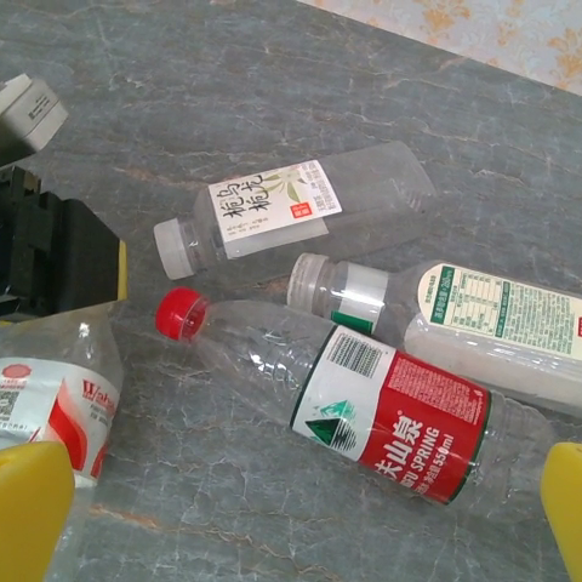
white-labelled bottle position in the image: column 278, row 206
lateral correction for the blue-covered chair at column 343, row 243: Blue-covered chair not found.
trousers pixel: Not in this picture.
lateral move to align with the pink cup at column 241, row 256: No pink cup in view.
pixel of the red label: column 399, row 418
